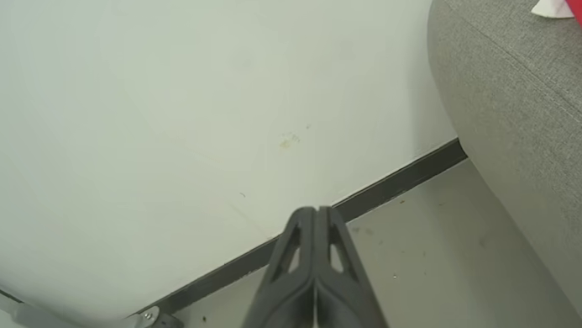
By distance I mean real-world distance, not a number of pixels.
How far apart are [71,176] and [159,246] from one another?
19.9 cm

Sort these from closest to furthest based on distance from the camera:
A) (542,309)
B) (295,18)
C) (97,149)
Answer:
(542,309), (295,18), (97,149)

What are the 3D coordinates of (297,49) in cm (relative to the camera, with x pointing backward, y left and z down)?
(-58.0, -1.0, -15.7)

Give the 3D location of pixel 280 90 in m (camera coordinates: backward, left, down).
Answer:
(-0.615, 0.014, -0.107)

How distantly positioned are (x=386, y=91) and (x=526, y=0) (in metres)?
0.320

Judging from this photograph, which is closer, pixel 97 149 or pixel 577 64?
pixel 577 64

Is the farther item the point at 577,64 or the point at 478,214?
the point at 478,214

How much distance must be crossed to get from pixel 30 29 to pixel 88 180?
23.9cm

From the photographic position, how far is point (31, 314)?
82.7 cm

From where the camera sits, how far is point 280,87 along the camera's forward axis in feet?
2.009

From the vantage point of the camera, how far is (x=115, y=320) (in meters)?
0.913

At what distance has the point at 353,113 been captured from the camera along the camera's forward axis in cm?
64.0

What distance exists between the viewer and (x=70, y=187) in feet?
2.298

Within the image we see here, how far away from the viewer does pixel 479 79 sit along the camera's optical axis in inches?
13.24

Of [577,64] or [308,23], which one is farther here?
[308,23]

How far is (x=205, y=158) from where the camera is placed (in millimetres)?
681

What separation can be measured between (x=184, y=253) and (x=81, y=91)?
13.72 inches

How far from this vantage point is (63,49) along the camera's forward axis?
0.572 meters

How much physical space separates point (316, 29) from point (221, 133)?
214 mm

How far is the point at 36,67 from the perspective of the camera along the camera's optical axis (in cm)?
58.5

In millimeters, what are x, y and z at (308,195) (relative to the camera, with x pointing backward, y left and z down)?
(-733, -32, 56)

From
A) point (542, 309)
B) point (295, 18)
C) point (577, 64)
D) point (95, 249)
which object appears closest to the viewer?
point (577, 64)

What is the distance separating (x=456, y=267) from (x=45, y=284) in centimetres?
78.6
